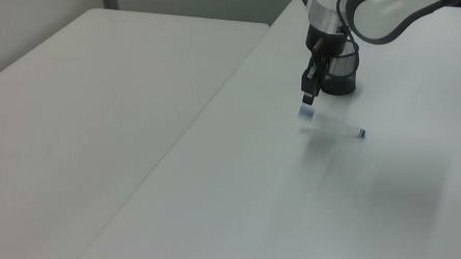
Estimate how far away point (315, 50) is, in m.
1.17
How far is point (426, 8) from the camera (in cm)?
95.4
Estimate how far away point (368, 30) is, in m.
0.99
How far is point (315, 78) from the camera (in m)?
1.17
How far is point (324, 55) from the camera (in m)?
1.17
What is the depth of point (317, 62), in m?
1.18
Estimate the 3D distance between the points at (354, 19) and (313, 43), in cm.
17.5
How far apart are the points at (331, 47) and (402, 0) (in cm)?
21.8
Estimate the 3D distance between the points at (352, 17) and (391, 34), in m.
0.07
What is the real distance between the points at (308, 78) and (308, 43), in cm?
6.5
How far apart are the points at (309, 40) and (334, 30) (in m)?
0.06
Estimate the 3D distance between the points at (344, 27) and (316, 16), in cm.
5.4
